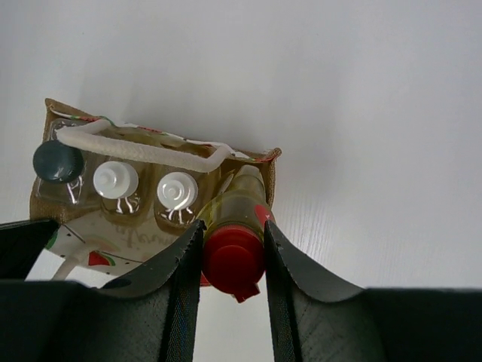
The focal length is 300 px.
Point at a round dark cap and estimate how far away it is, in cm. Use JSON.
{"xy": [57, 161], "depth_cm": 23.5}
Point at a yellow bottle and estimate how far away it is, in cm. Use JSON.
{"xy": [227, 229], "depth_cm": 12.2}
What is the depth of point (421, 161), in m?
0.42
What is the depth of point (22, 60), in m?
0.41
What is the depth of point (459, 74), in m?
0.42
